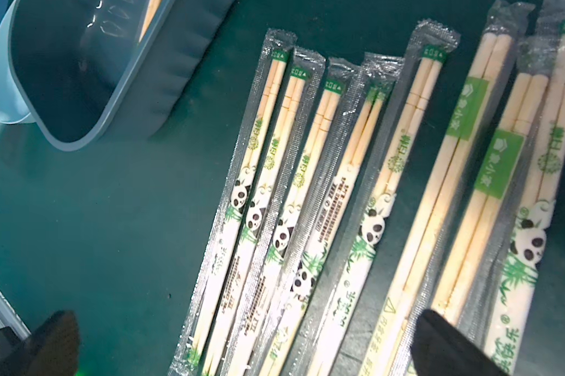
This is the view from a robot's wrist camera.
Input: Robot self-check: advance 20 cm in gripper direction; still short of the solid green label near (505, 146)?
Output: no
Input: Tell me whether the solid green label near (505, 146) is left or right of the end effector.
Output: right
